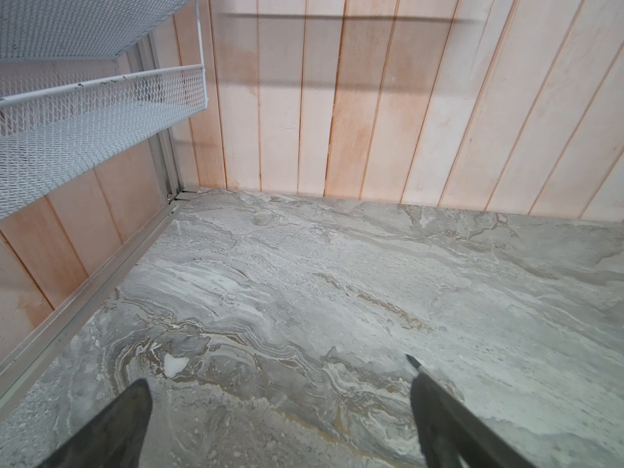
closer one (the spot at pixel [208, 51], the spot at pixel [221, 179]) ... the spot at pixel [208, 51]
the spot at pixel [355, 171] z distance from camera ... 0.463 m
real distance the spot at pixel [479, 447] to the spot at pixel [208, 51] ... 0.472 m
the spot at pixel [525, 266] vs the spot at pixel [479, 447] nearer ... the spot at pixel [479, 447]
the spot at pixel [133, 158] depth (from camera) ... 0.375 m
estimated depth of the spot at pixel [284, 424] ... 0.176 m
